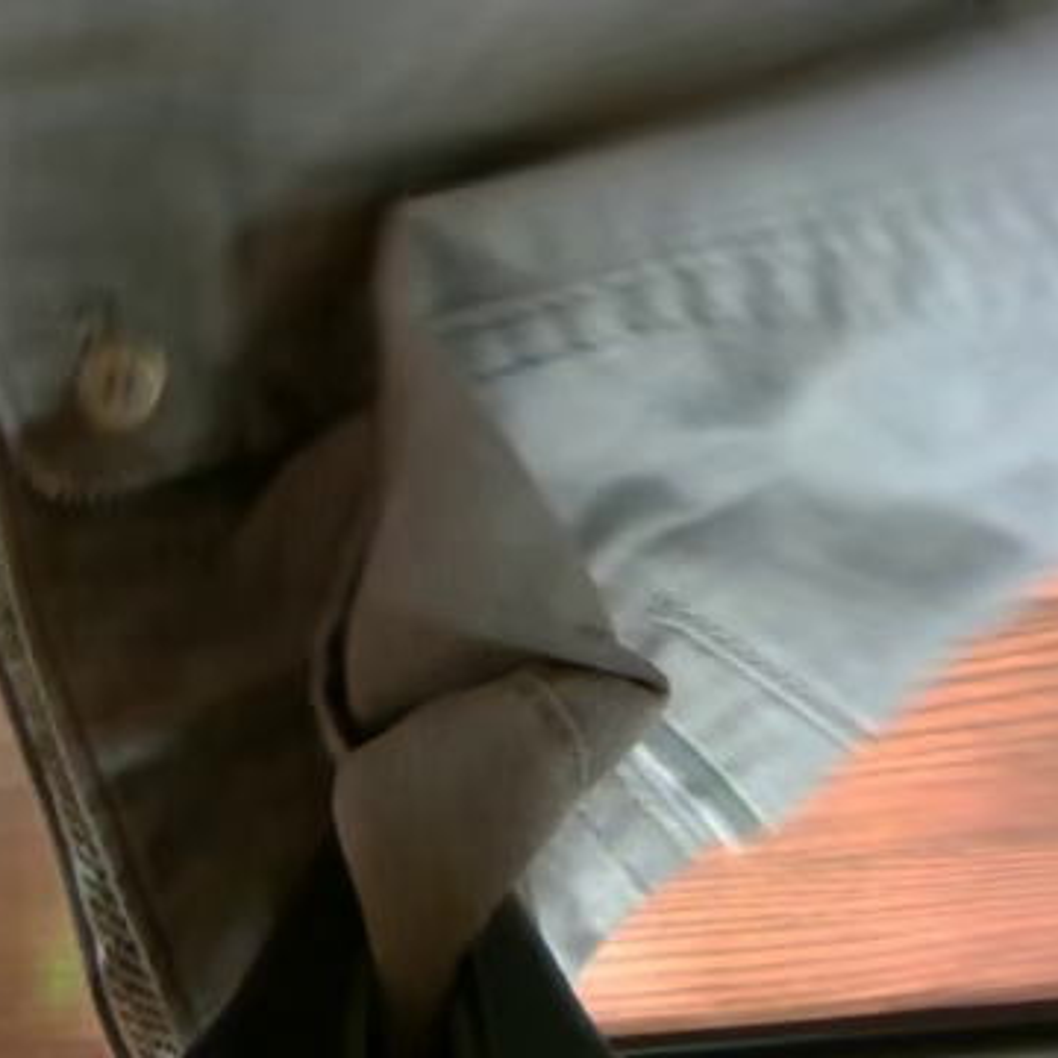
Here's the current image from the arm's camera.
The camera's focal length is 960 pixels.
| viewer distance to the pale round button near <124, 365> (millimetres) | 177 |
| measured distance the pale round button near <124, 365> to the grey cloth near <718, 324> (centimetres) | 12 |
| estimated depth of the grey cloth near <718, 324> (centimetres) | 19 |
